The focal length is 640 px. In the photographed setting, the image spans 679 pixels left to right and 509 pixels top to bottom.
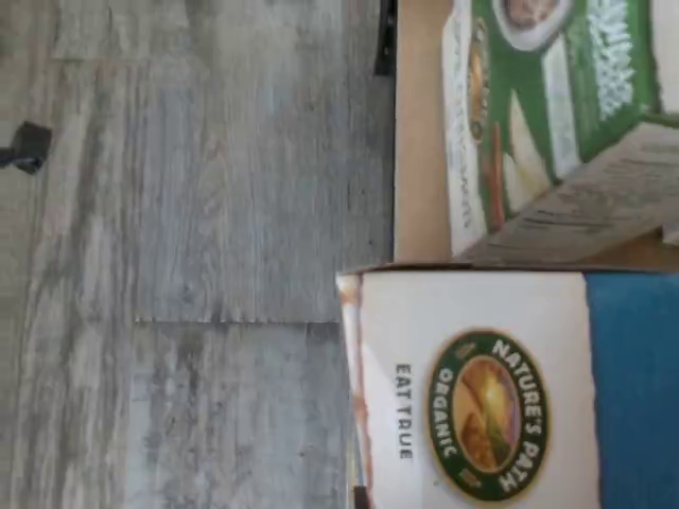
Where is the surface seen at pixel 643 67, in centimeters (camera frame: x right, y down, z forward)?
(6.4, -4.3, 13.9)

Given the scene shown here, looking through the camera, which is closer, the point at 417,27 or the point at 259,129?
the point at 417,27

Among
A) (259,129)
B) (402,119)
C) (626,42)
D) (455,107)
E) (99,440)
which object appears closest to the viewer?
(626,42)

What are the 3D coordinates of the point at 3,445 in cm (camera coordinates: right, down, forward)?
(-21.2, 11.1, 39.6)

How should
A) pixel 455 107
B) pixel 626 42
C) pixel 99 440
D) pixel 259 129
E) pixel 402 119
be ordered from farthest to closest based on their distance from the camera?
pixel 259 129 > pixel 99 440 > pixel 402 119 > pixel 455 107 > pixel 626 42

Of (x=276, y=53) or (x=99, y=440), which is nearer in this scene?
(x=99, y=440)

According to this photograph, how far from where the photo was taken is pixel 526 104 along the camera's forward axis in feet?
0.673

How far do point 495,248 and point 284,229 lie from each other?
17.5cm

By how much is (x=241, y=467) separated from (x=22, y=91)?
290 millimetres

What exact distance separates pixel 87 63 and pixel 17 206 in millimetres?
108

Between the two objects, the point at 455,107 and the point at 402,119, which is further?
the point at 402,119

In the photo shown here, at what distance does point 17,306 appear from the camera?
1.346 ft

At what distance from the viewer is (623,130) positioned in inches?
5.81

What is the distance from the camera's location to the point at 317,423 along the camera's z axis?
39.9 centimetres

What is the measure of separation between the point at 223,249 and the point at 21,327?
135 mm

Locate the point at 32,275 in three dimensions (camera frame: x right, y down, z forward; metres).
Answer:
(-0.203, 0.006, 0.414)

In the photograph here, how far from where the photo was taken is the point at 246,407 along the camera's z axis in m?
0.400

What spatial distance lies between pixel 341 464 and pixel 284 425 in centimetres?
4.2

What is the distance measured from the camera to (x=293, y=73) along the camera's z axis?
0.438 m

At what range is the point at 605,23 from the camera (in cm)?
15.1

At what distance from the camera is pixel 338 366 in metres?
0.405

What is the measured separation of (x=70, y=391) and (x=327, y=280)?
174 mm

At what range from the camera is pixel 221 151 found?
1.405ft
